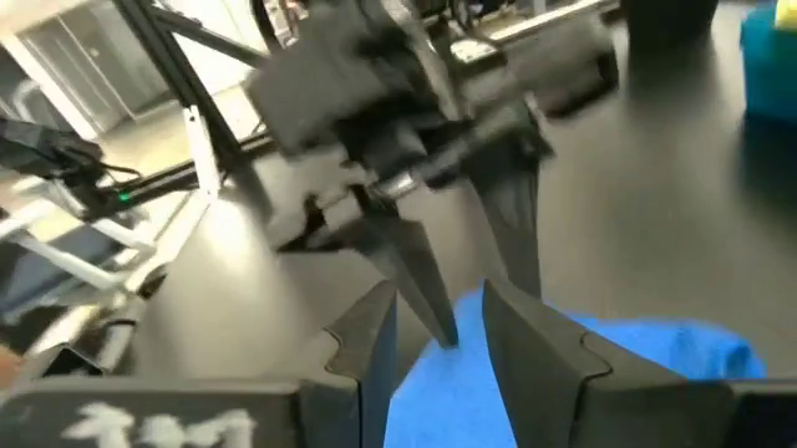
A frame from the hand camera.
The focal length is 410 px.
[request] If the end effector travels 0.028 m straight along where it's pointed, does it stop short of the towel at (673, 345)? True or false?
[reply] True
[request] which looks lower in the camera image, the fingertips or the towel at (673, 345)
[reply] The towel at (673, 345)
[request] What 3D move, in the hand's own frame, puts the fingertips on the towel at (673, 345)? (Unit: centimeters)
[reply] 10.2 cm right, 4.8 cm down, 4.2 cm forward
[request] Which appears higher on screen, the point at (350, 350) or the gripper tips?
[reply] The gripper tips
